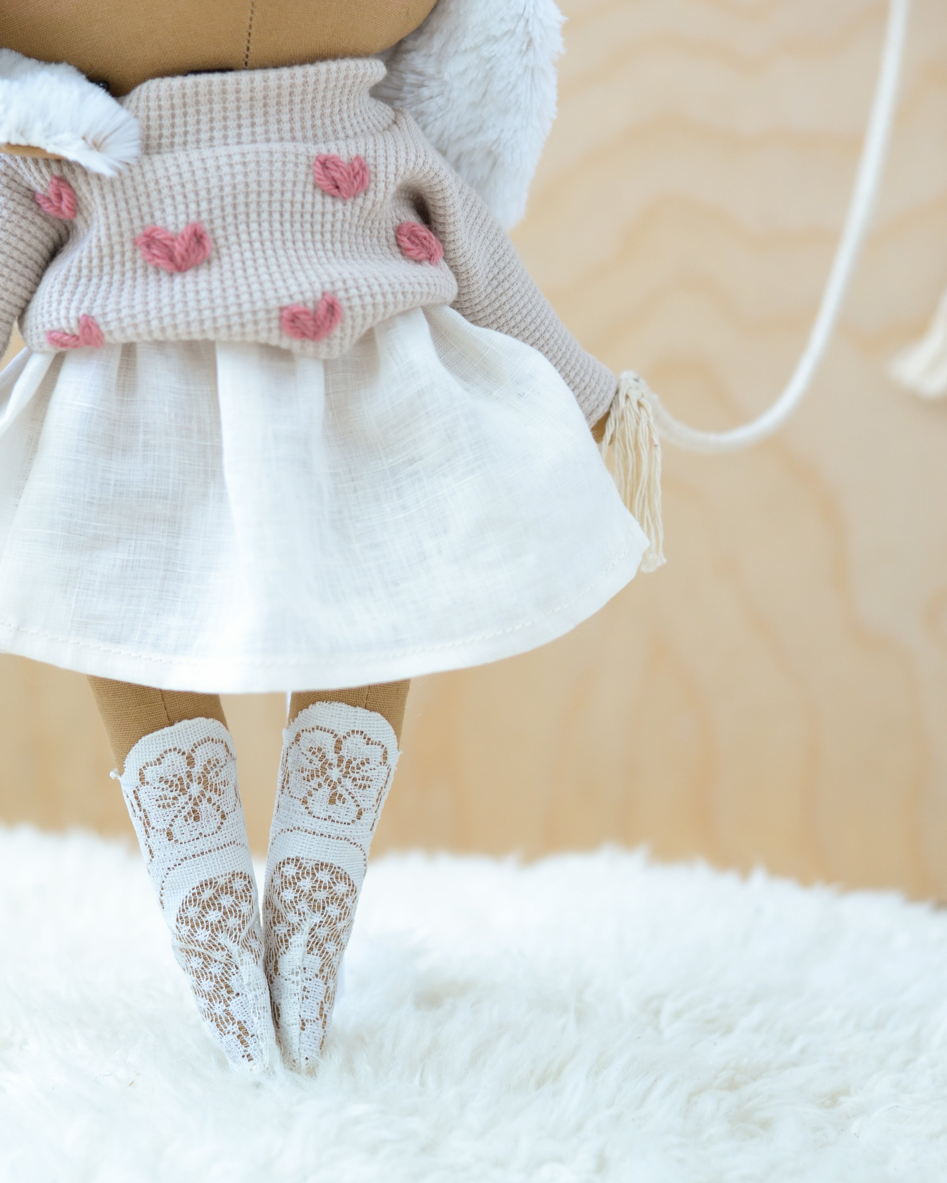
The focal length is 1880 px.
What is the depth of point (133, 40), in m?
0.393
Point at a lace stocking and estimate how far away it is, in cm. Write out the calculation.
Position in the image: (320, 865)
Edges: (288, 1064), (345, 705)
Span in the image = sqrt((345 - 288)^2 + (1064 - 705)^2) = 363 px
True span: about 8.2 cm
Depth = focal length * true span / span in the image = 1880 * 8.2 / 363 = 42.5 cm
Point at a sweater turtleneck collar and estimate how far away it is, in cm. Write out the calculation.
Position in the image: (260, 105)
Edges: (133, 115), (384, 103)
Span in the image = sqrt((384 - 133)^2 + (115 - 103)^2) = 251 px
True span: about 5.3 cm
Depth = focal length * true span / span in the image = 1880 * 5.3 / 251 = 39.7 cm
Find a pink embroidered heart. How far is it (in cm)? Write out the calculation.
Position in the image: (174, 247)
Edges: (137, 247), (210, 246)
Span in the image = sqrt((210 - 137)^2 + (247 - 246)^2) = 73 px
True span: about 1.5 cm
Depth = focal length * true span / span in the image = 1880 * 1.5 / 73 = 38.6 cm
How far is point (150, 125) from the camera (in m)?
0.394
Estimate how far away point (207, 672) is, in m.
0.378
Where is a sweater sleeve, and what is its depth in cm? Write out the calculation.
Position in the image: (510, 292)
Edges: (430, 193), (603, 413)
Span in the image = sqrt((603 - 430)^2 + (413 - 193)^2) = 280 px
True span: about 6.6 cm
Depth = focal length * true span / span in the image = 1880 * 6.6 / 280 = 44.3 cm
